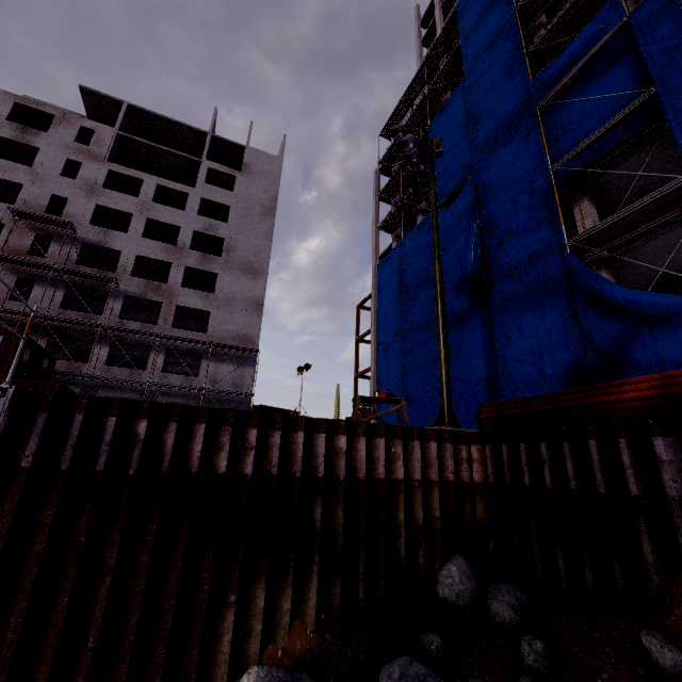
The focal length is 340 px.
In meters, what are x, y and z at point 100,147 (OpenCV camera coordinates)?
(-22.37, -18.01, 31.75)

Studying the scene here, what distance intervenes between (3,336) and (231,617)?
69.4ft

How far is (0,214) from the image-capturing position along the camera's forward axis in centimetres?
2695

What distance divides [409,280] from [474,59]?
14.8m

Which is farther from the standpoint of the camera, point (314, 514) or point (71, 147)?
point (71, 147)

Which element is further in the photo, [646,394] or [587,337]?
[587,337]

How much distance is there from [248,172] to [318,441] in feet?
124

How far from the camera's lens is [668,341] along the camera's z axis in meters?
10.2

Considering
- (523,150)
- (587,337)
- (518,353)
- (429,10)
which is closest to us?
(587,337)

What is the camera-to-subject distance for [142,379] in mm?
27453

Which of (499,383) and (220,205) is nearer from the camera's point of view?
(499,383)

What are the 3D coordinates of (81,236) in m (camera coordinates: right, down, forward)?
(-21.95, -8.88, 28.84)

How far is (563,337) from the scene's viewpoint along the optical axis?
531 inches

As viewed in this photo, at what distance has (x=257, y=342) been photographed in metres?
32.2

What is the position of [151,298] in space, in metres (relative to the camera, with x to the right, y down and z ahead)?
(-16.41, -3.65, 29.58)

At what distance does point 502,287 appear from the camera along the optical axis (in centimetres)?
1681

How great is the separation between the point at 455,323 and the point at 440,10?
147 feet

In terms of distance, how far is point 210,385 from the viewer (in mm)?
29391

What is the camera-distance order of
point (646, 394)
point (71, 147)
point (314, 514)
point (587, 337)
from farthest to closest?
1. point (71, 147)
2. point (587, 337)
3. point (314, 514)
4. point (646, 394)

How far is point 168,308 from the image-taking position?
29.9 meters

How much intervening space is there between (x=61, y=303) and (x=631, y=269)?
120ft

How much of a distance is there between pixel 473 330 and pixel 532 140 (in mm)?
9672

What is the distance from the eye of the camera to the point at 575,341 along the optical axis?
1301 centimetres
